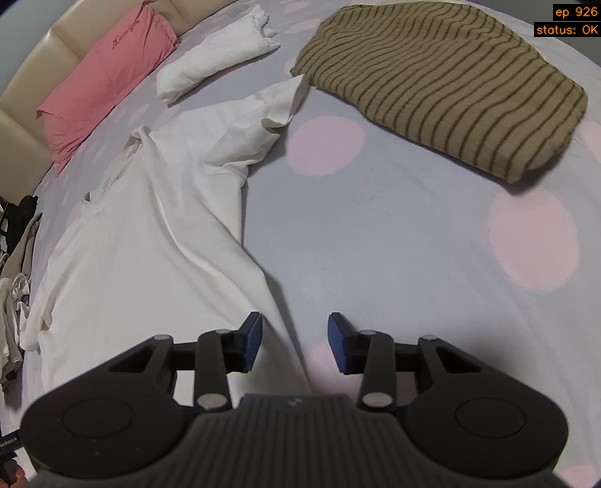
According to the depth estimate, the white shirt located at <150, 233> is twenty-six centimetres from the camera.
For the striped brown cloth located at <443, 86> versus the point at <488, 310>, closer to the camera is the point at <488, 310>.
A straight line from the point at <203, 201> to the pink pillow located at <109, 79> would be ninety-five centimetres long.
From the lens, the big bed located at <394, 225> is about seventeen centimetres away.
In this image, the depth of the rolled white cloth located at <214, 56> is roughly thirty-six centimetres.
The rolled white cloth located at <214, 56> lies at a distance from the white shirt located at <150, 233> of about thirty-two centimetres.
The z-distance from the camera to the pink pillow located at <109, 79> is sixty-nine centimetres.
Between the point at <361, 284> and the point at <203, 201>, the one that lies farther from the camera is the point at <203, 201>.
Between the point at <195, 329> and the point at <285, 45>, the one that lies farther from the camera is the point at <285, 45>.
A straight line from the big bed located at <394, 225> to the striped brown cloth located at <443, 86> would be thirteen centimetres long.
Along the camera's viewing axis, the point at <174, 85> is thirty-eight centimetres out.
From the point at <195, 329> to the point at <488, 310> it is nineteen centimetres.
